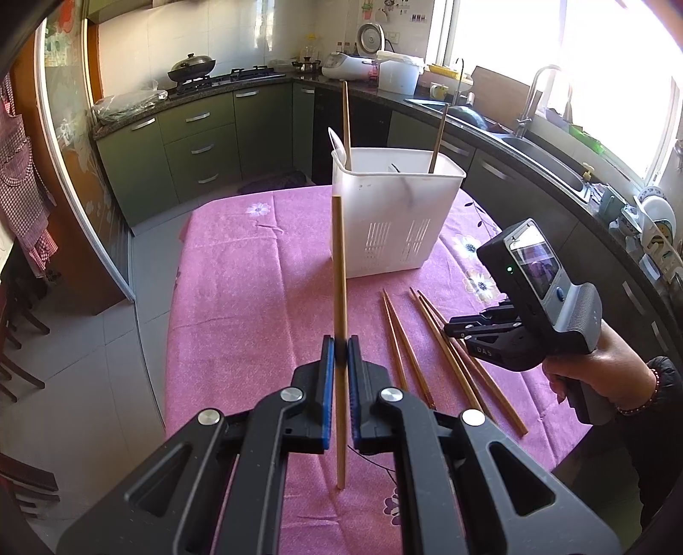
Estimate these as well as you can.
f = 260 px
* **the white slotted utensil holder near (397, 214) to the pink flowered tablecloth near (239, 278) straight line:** 0.217m.
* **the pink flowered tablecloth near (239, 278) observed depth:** 0.334m.
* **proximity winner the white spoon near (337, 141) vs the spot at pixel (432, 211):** The white spoon near (337, 141).
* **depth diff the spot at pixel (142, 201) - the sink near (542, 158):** 0.499m.
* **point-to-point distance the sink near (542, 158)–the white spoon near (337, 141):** 1.082m.
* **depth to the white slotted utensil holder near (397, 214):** 0.272m.
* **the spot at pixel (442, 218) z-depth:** 0.295m.
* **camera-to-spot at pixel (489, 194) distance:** 0.731m.
